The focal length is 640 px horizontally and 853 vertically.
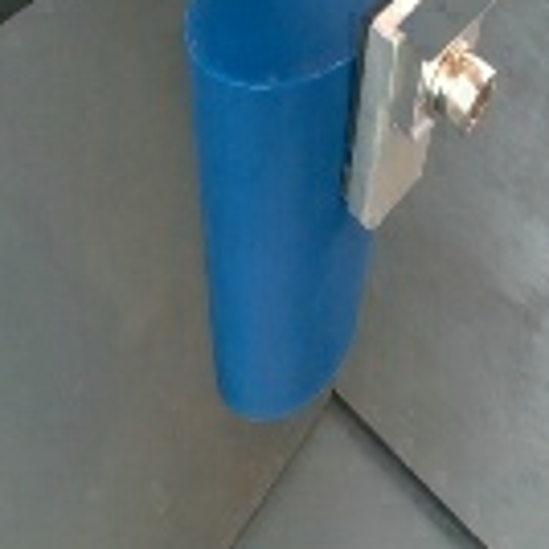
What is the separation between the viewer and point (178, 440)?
29.9 centimetres

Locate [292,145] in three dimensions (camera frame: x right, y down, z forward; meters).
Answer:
(0.004, -0.018, 0.122)

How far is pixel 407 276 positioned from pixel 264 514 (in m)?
0.121

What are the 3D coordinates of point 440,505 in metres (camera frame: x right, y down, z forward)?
(0.090, 0.094, 0.349)

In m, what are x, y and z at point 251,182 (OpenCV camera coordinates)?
(-0.004, -0.014, 0.128)

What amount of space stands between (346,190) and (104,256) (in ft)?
0.540

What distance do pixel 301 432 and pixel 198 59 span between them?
0.822 ft

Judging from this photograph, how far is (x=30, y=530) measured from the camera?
0.257 meters

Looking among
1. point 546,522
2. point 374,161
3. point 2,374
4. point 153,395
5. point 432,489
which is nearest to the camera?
point 374,161

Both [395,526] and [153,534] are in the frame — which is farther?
[395,526]

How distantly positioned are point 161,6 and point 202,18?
0.566ft

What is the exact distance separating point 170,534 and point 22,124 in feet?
0.496

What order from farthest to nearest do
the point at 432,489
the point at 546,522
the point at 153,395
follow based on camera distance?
the point at 432,489 → the point at 546,522 → the point at 153,395

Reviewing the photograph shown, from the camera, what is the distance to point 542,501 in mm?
319

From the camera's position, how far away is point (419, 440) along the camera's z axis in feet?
1.124

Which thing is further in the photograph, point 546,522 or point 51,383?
point 546,522

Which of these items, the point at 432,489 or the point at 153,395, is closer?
the point at 153,395

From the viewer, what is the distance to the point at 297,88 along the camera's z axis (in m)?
0.115

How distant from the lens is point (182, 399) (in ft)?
0.981

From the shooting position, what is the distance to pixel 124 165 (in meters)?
0.276

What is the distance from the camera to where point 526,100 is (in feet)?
1.055

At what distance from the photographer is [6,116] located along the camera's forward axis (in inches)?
9.58

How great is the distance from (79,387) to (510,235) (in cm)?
21.4
